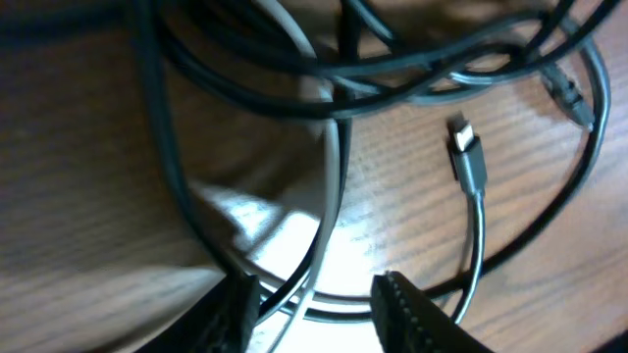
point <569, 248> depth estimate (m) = 0.181
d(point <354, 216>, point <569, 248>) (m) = 0.150
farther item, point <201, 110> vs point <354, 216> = point <354, 216>
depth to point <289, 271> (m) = 0.115
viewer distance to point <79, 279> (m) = 0.090
